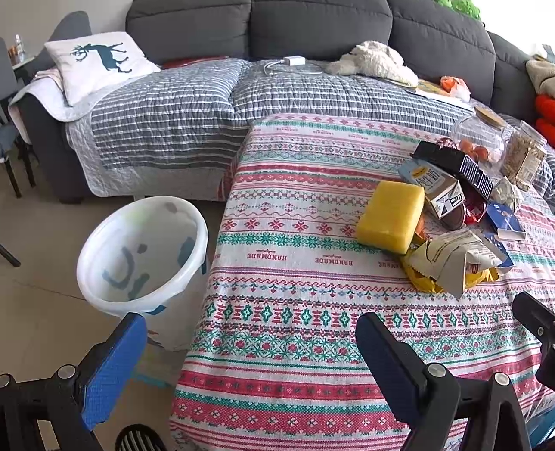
- depth reading for the spot at pixel (235, 349): 198 mm
- the spot at pixel (100, 161) distance from lens: 635 mm
- Euclidean the spot at pixel (100, 161)–the spot at pixel (142, 28): 616 mm
- sensor-to-spot at pixel (46, 309) distance: 484 mm
- the spot at pixel (328, 447) camera distance: 139 mm
